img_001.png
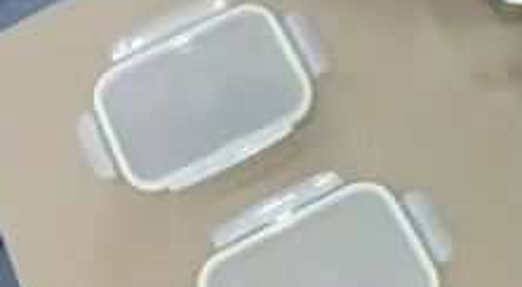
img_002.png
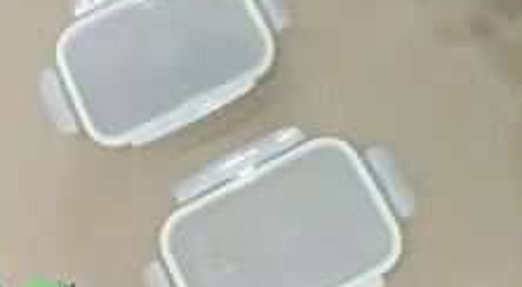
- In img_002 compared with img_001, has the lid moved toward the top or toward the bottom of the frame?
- Toward the top
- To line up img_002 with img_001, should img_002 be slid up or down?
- Down
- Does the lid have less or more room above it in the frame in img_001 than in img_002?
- More
